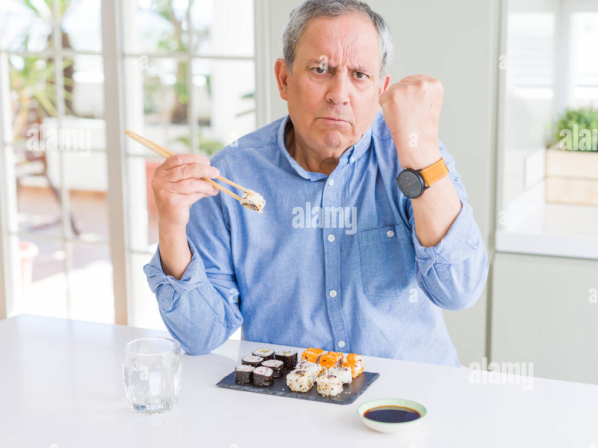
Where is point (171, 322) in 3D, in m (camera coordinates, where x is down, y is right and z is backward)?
(0.19, -0.24, -1.51)

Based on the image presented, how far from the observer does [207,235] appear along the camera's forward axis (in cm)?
169

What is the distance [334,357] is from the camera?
1.38 m

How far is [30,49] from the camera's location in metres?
3.59

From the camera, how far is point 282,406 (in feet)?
4.14

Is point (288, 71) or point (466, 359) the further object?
point (466, 359)

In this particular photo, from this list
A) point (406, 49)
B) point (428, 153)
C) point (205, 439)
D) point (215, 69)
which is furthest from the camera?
point (215, 69)

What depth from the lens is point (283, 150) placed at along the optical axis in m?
1.77

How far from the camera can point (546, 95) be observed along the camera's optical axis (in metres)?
2.93

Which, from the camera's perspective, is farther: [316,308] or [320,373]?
[316,308]

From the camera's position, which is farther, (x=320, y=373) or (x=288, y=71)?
(x=288, y=71)

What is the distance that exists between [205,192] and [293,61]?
0.40 meters

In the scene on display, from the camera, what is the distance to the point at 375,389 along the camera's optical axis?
1.33 meters

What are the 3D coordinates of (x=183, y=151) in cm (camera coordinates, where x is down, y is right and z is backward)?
(-32, -51, -350)

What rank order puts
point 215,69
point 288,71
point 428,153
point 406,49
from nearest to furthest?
point 428,153 < point 288,71 < point 406,49 < point 215,69

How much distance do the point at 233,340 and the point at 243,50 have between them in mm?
1742

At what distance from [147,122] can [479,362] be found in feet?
6.17

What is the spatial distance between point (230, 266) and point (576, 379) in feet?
4.35

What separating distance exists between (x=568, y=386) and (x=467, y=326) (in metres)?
1.29

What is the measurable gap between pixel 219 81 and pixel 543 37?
49.3 inches

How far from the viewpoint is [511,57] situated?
2498 millimetres

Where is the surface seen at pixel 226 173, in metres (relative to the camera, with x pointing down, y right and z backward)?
(-0.12, -0.16, -1.80)

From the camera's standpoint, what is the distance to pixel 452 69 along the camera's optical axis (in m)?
2.54
